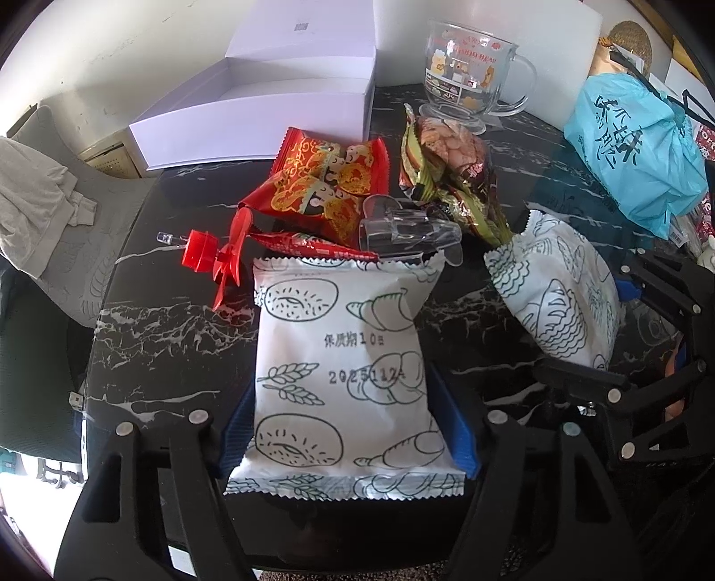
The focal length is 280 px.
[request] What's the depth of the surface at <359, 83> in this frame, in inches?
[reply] 11.5 in
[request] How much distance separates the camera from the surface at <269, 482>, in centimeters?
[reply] 8.2 cm
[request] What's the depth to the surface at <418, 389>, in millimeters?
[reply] 86 mm
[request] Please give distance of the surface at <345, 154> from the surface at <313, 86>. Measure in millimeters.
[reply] 212 mm
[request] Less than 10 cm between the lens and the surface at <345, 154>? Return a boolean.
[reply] False
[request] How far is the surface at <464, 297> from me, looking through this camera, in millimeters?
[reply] 144 mm
